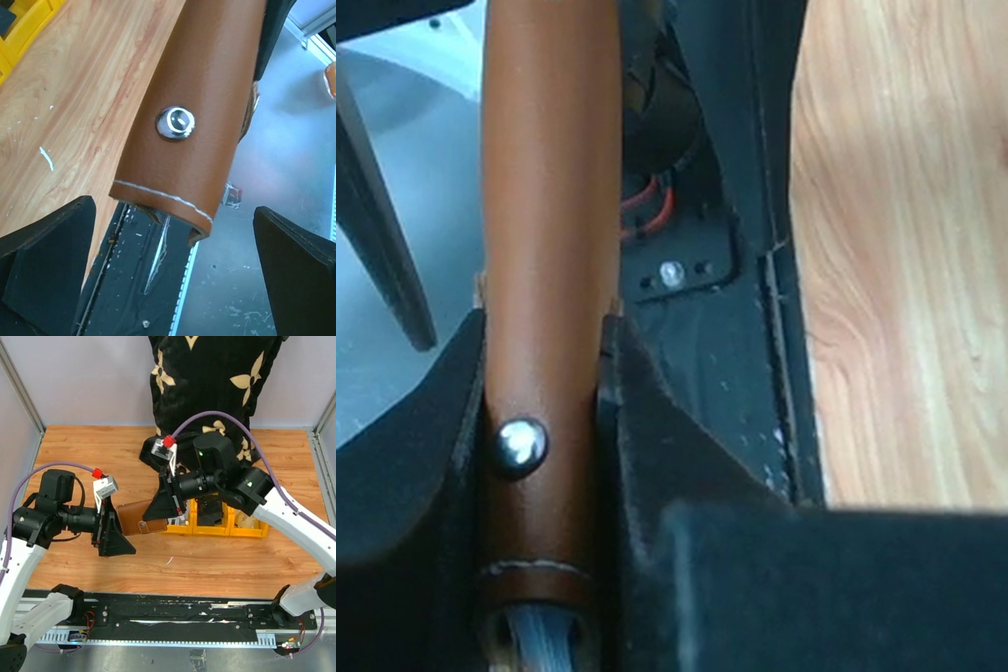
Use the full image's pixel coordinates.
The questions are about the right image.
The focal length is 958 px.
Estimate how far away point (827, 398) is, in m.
0.467
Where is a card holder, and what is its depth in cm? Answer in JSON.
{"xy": [549, 194], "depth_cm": 12.2}
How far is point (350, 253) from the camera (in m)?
0.709
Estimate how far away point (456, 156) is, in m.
0.673
